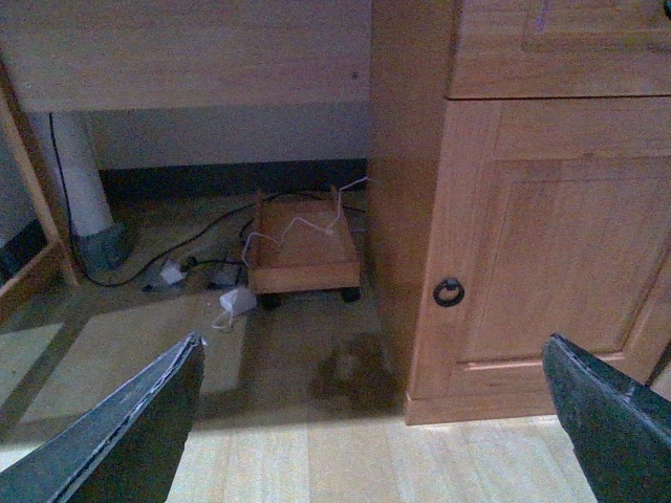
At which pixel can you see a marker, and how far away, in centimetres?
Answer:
I can't tell, because I don't see any marker.
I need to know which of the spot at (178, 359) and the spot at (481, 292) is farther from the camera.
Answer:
The spot at (481, 292).
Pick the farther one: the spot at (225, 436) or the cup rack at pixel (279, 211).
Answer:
I don't see a cup rack.
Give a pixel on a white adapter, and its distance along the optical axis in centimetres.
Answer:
(238, 302), 103.0 centimetres
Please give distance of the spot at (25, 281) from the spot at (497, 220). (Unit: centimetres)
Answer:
105.0 centimetres.
